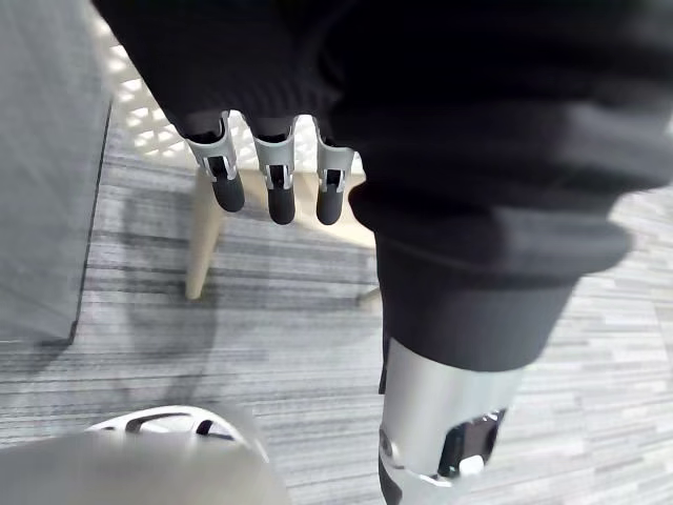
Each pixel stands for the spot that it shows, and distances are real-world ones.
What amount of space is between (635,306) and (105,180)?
4.368 ft

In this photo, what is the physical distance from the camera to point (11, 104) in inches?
10.63

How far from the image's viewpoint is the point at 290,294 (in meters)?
0.574

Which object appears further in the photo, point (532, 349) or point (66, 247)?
point (66, 247)

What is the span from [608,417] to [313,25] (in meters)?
1.077

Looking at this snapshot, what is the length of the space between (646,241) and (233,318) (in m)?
1.291

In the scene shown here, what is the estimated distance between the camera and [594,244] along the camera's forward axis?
0.200ft

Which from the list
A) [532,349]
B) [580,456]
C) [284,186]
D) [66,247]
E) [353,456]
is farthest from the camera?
[580,456]

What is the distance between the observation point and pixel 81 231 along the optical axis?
43.2 centimetres

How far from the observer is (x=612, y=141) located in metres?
0.054

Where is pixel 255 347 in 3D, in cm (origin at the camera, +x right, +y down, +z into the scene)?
(-14.9, 14.0, 52.9)

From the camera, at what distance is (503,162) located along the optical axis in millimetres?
55

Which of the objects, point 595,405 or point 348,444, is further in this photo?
point 595,405

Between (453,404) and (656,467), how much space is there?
3.940 ft

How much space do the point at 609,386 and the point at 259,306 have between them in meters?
0.902

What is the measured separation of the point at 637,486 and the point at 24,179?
4.279ft

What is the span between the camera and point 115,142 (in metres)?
0.533

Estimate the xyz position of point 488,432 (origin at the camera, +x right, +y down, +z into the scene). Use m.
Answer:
(0.033, 0.039, 0.074)

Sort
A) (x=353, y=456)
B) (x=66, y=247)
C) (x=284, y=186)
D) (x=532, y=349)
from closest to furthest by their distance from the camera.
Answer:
(x=532, y=349)
(x=284, y=186)
(x=66, y=247)
(x=353, y=456)

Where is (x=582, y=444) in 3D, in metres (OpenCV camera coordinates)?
(0.557, 0.426, 0.749)

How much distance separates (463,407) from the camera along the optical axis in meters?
0.067

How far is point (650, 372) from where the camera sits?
34.86 inches

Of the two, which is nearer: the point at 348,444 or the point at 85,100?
the point at 85,100
